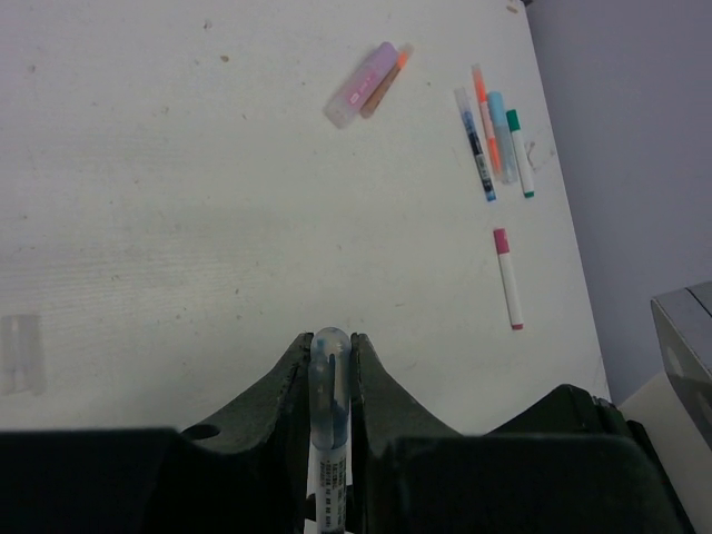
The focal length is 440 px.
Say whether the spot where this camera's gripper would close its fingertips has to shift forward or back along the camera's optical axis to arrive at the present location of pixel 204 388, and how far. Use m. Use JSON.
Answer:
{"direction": "forward", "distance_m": 0.137}

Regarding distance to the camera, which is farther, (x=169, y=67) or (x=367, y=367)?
(x=169, y=67)

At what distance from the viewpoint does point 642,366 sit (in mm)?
656

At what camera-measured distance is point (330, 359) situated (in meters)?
0.14

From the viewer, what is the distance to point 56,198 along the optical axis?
0.25 m

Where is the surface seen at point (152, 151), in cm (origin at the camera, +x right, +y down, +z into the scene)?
(-14.1, -7.9, 28.9)

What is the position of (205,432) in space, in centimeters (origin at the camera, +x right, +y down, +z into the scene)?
(-2.6, 2.7, 7.2)

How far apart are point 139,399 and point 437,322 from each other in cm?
27.5

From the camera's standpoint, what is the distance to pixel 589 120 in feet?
2.23

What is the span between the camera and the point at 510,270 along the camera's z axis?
0.52 m

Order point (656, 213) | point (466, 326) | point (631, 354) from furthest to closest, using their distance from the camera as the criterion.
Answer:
point (631, 354) → point (656, 213) → point (466, 326)

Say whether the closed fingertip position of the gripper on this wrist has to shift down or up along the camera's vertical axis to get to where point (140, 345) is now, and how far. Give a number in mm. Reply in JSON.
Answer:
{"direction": "down", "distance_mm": 22}

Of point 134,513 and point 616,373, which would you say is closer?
point 134,513

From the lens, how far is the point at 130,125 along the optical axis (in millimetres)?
283

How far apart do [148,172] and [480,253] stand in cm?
35.3

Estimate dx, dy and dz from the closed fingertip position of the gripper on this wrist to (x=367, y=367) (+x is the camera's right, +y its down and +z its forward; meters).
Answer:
(0.009, 0.000, -0.038)

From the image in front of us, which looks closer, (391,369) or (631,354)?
(391,369)

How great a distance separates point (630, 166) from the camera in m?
0.65

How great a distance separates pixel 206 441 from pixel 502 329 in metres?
0.48

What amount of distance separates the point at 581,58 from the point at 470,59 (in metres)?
0.25

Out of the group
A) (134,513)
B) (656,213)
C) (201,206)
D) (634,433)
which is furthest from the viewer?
(656,213)

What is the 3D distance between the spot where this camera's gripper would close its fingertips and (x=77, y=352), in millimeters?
183

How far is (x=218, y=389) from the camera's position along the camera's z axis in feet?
0.95

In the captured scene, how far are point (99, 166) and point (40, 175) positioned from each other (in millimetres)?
31

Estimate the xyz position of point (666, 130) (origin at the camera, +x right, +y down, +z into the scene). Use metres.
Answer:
(0.430, -0.198, 0.607)

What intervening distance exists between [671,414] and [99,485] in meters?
0.17

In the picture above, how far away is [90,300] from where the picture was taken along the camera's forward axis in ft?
0.83
